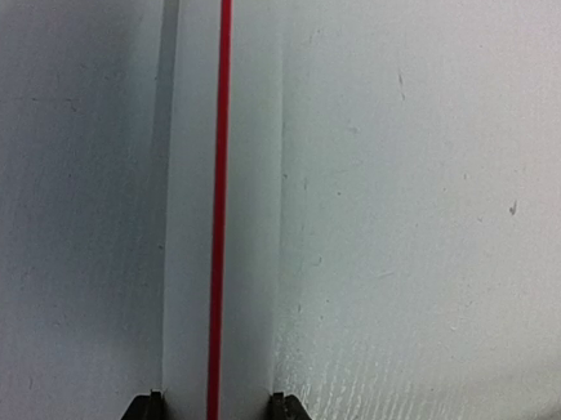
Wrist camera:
1. Estimate the extra distance from the camera to point (433, 39) compared with point (76, 168).
Approx. 3.6 cm
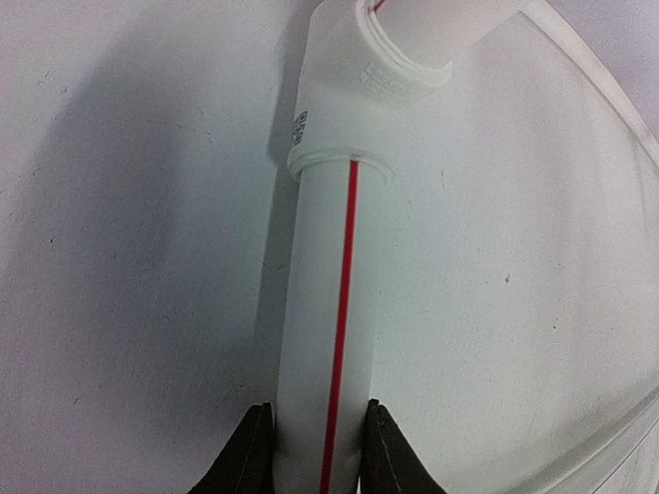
2. Estimate the extra distance from the camera to point (259, 86) compared with point (197, 390).
Approx. 2.3 cm
